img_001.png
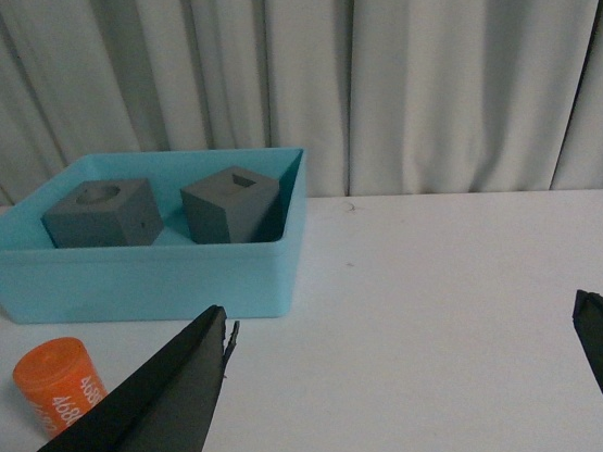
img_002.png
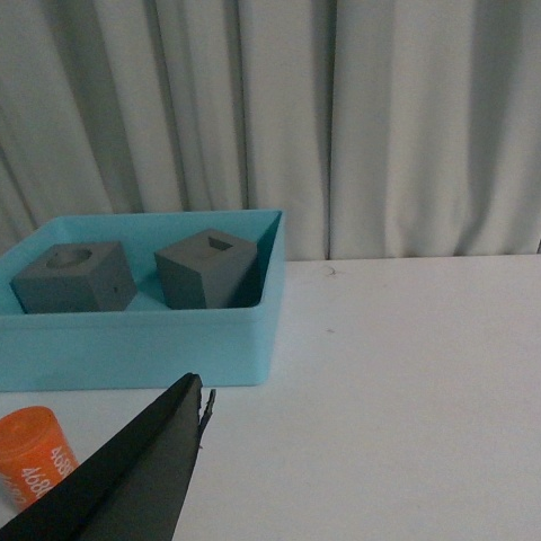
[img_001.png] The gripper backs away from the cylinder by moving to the right.
